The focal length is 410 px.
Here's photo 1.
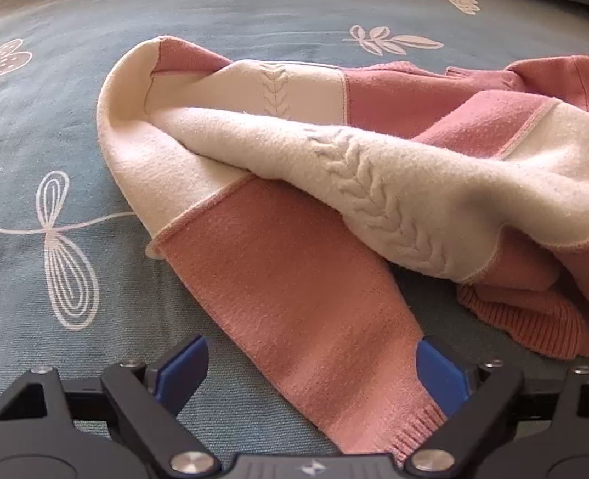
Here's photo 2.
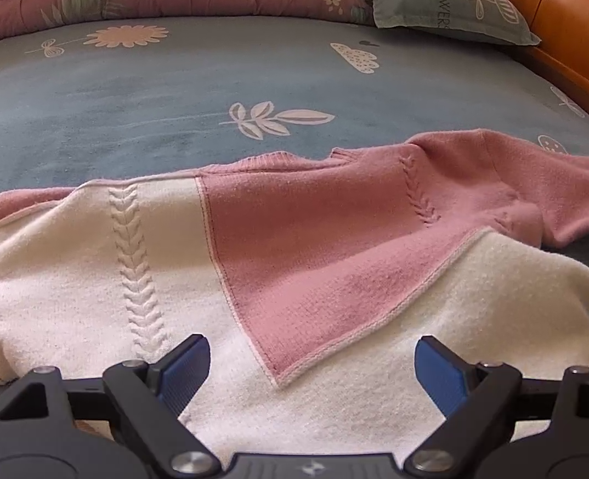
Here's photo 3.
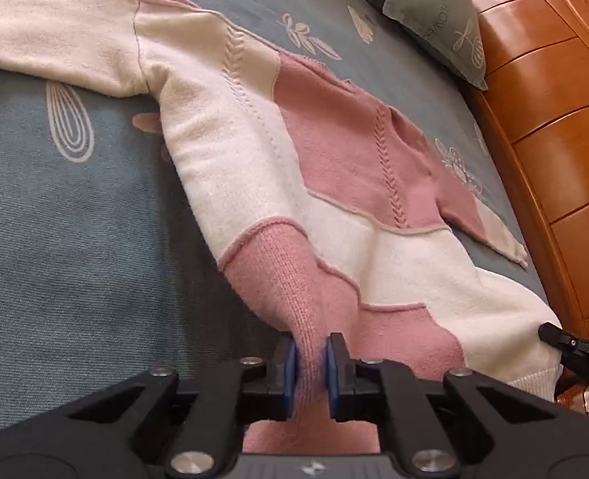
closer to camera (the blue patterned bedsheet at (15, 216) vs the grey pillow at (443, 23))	the blue patterned bedsheet
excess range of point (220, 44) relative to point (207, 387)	11.4 inches
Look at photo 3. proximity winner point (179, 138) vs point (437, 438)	point (437, 438)
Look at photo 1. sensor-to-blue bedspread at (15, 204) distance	10.2 inches
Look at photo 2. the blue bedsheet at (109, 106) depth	16.6 inches
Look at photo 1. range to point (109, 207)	10.3 inches
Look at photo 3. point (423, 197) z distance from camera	21.0 inches
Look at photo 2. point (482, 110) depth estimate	22.1 inches
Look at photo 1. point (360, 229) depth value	7.8 inches
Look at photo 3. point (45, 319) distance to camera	7.4 inches
